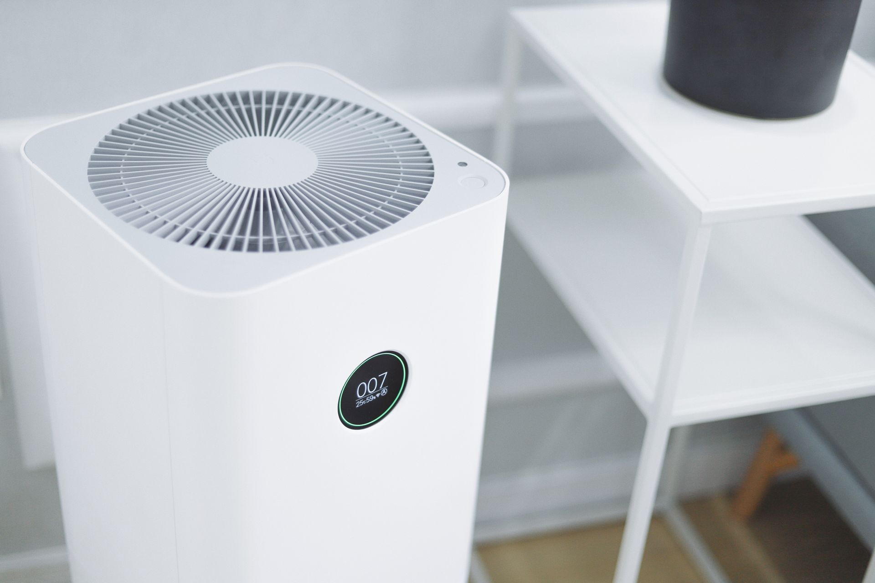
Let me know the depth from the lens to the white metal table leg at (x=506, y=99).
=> 129.1 cm
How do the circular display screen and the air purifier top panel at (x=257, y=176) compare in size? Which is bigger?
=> the air purifier top panel
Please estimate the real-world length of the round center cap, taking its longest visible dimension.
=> 7.4 cm
